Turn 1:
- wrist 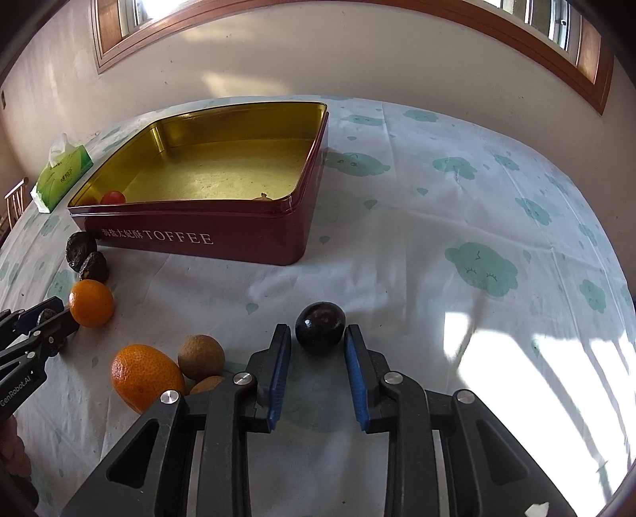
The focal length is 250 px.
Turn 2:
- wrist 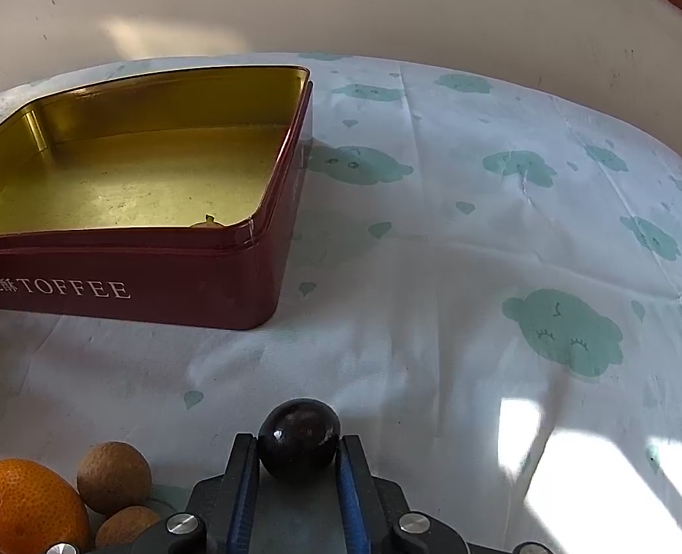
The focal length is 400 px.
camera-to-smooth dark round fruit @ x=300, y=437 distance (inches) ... 4.1
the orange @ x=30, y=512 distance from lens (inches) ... 2.7
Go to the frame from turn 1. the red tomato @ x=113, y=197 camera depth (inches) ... 6.8
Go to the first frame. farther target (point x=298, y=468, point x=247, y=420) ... point x=298, y=468
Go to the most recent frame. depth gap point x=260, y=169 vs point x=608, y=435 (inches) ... 4.0
